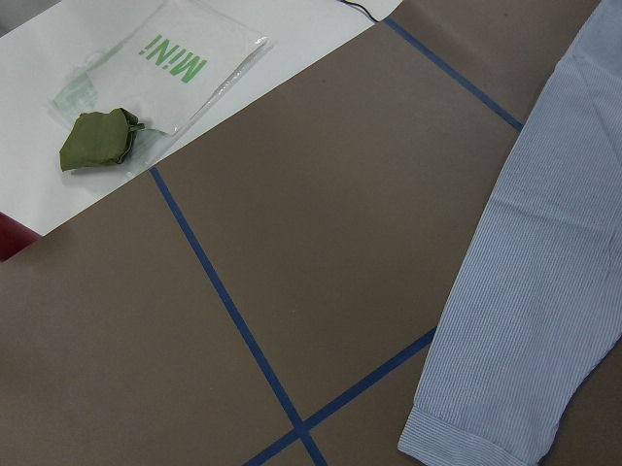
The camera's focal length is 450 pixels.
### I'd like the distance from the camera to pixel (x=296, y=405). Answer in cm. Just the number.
45.4

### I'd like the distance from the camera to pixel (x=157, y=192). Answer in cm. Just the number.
60.3

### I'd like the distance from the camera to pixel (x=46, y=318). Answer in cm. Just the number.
55.3

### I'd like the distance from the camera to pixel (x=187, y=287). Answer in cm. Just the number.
53.4

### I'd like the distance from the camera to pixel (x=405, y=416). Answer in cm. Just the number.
43.1

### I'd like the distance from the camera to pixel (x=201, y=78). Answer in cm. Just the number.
82.6

